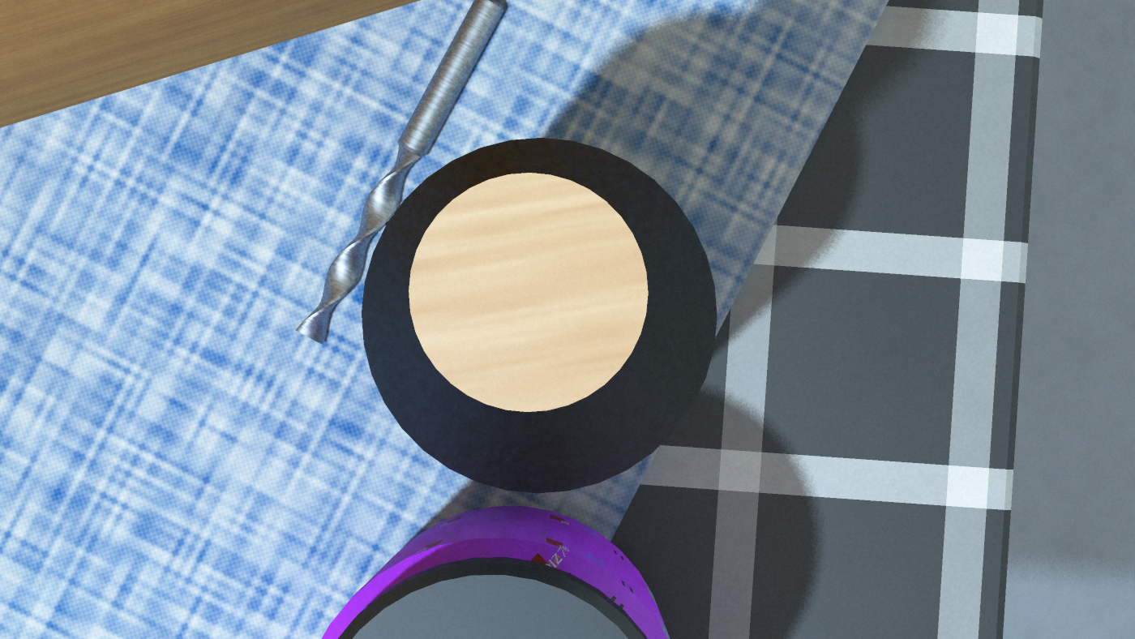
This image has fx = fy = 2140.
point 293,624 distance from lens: 49.7 centimetres
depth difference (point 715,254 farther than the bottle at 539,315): 23.2 centimetres
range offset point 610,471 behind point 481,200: 8.9 centimetres
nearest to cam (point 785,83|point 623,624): point 623,624
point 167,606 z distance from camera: 49.8 centimetres
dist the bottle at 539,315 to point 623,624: 11.7 centimetres
